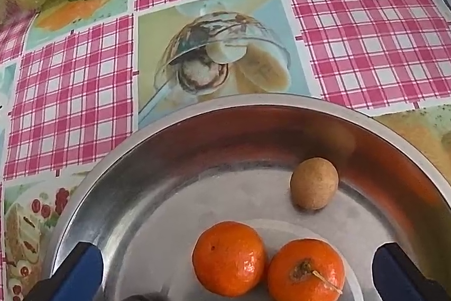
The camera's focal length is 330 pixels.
Teleop here, how wide is the tangerine near [229, 256] so I can set the jaws? A rough figure will do. Spell it out.
thirty-four millimetres

In this picture, how far from the camera is the metal bowl? A rough figure will do. Spell it out.
one hundred eighty-three millimetres

How far does the tangerine near [229, 256] lie from the point of view of this shot? A rough figure will do. Spell it out.
one hundred forty-two millimetres

